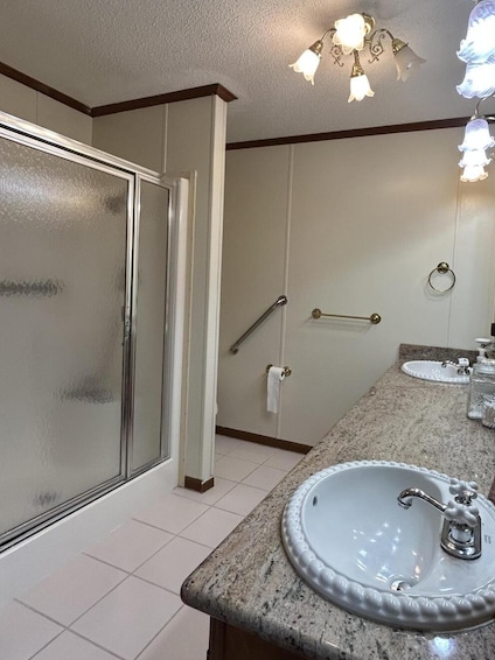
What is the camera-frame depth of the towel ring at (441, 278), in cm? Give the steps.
Edges: (441, 261), (441, 295)
Physical span across the view ≈ 21.2 cm
Apparent span = 295 − 261 = 34 px
Focal length ≈ 390 px
Depth = focal length × physical span ÷ apparent span = 390 × 21.2 ÷ 34 = 243.2 cm
